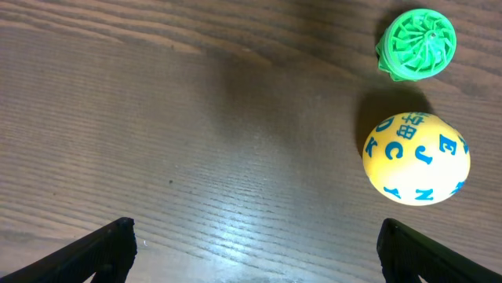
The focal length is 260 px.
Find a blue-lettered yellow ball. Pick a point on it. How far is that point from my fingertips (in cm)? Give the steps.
Where the fingertips would meet: at (250, 232), depth: about 9.5 cm
Blue-lettered yellow ball: at (416, 153), depth: about 15.7 cm
Ahead = object depth - fingertip depth = 15.7 - 9.5 = 6.2 cm
Right of the fingertips: about 10.2 cm
Down from the fingertips: about -2.7 cm
Straight-line distance = sqrt(ahead^2 + right^2 + down^2) = sqrt(6.2^2 + 10.2^2 + (-2.7)^2) = 12.2 cm
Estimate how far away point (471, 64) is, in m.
0.21
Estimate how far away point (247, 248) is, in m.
0.23
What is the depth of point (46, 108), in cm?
23.6
